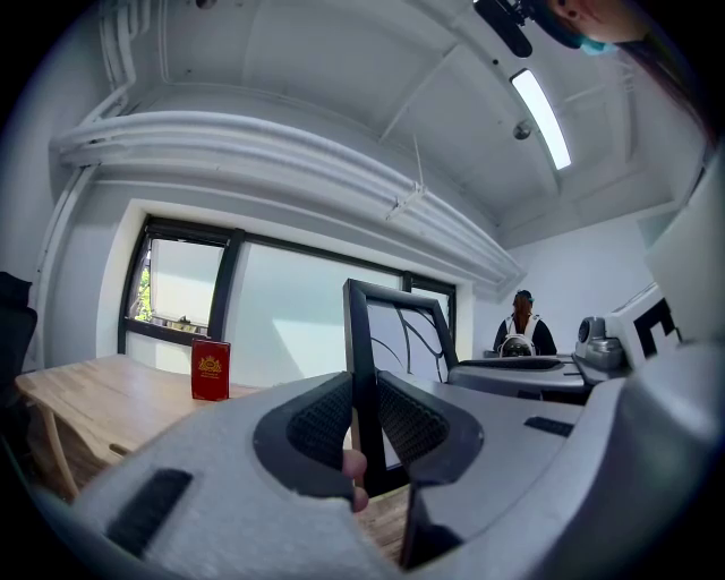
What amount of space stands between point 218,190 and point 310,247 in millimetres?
863

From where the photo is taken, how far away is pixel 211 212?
90.3 centimetres

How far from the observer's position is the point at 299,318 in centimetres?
139.4

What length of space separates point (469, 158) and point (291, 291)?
269.1 centimetres

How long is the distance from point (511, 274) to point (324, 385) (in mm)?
3214

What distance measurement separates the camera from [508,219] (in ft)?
7.993

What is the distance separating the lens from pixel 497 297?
95.16 inches

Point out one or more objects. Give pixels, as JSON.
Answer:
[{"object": "person", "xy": [523, 329]}]

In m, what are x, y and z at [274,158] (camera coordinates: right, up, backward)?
(-0.503, 0.749, -0.778)

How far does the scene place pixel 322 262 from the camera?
1.553m

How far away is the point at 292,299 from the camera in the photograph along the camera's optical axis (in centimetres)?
139.3

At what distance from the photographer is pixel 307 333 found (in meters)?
1.403

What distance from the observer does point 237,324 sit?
1.158 metres

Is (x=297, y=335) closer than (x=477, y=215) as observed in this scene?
Yes

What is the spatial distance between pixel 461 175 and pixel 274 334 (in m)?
3.060

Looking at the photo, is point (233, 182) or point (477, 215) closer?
point (233, 182)

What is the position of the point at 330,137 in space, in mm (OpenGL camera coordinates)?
(-306, 1441, -1305)
